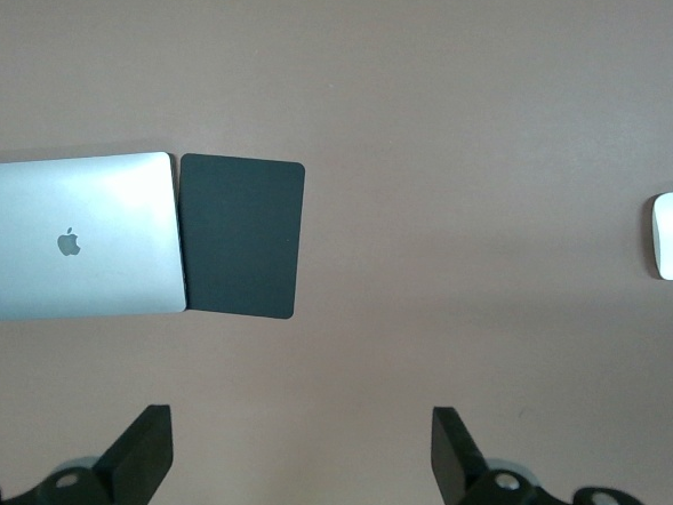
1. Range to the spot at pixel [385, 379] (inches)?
23.9 inches
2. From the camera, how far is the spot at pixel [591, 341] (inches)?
23.4 inches
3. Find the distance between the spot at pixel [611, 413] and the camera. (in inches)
23.8 inches
